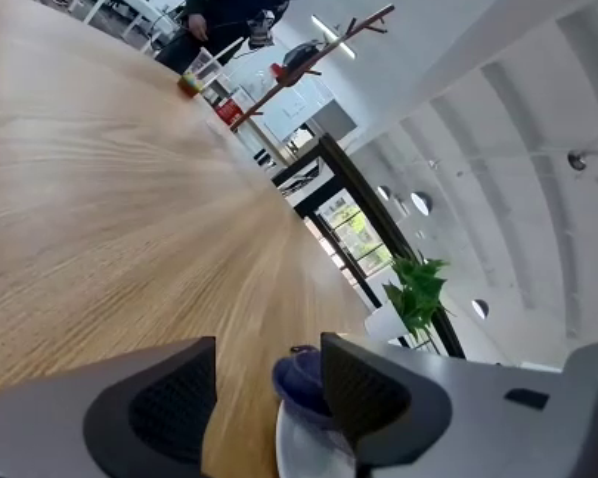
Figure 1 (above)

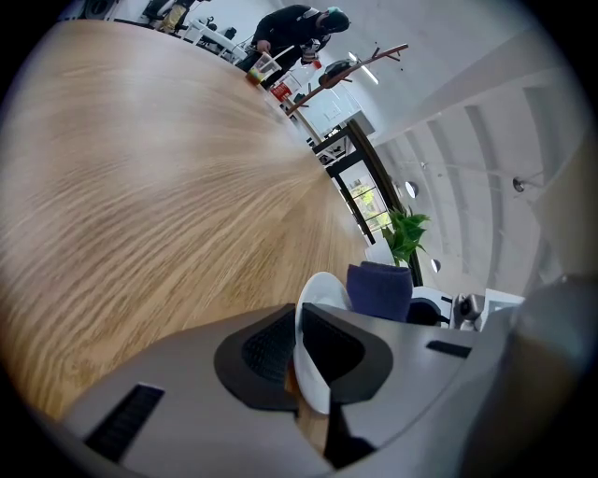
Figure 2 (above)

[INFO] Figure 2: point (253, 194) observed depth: 0.135 metres.
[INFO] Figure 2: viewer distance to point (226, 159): 0.121 metres.
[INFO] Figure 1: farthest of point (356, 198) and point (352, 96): Point (352, 96).
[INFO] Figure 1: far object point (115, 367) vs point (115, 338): Point (115, 338).
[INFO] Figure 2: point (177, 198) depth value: 0.072 metres.
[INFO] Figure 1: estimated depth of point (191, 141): 0.328 metres.
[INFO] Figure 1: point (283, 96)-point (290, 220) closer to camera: Point (290, 220).
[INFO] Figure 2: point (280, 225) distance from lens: 0.152 metres.
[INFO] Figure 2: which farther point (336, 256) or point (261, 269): Point (336, 256).
